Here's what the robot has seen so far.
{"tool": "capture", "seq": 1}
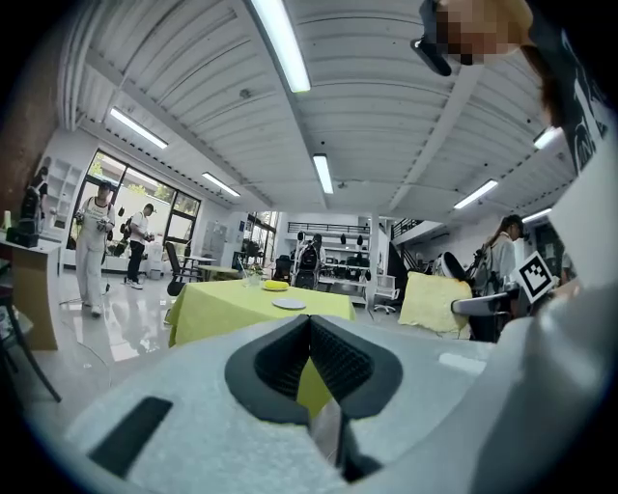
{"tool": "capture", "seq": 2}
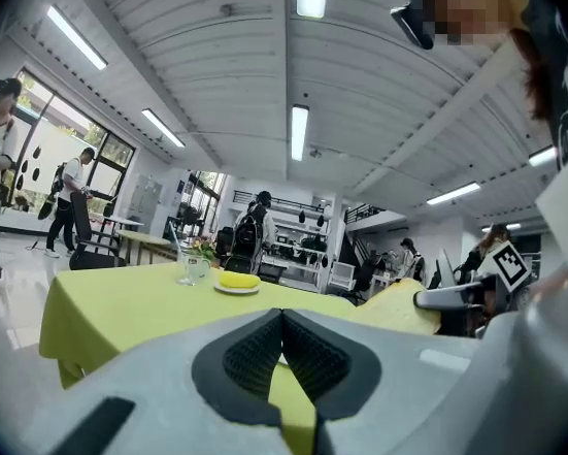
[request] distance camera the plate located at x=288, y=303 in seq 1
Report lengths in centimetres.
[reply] Around 61 centimeters
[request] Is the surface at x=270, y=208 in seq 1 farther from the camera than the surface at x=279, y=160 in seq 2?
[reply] Yes
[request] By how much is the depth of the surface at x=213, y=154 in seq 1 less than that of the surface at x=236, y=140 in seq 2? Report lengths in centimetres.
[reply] 61 centimeters
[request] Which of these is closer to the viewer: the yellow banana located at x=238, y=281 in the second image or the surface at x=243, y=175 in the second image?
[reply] The yellow banana located at x=238, y=281 in the second image
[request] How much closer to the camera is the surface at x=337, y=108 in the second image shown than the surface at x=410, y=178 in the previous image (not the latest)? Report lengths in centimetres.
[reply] 62 centimeters
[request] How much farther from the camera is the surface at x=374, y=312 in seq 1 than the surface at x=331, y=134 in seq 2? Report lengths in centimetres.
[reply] 74 centimeters
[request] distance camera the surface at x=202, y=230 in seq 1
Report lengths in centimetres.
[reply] Around 400 centimeters
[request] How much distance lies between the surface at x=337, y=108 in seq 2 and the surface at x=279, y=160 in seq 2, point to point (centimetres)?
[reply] Around 188 centimeters
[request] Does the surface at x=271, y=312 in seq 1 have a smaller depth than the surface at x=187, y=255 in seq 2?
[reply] No
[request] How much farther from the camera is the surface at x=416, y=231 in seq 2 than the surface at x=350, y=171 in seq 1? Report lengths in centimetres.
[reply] 154 centimeters
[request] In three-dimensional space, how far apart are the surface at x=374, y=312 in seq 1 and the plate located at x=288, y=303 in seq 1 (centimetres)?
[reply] Around 324 centimeters
